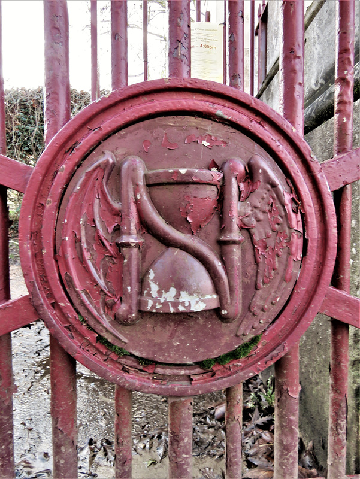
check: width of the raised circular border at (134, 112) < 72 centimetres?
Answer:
yes
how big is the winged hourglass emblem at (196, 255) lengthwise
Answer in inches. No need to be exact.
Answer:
10 inches
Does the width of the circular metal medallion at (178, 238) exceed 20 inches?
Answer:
no
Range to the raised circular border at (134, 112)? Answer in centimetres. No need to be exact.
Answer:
37 centimetres
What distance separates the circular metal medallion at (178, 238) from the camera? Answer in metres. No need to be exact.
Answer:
0.38 metres
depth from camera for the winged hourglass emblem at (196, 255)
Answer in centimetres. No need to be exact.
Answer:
38 centimetres
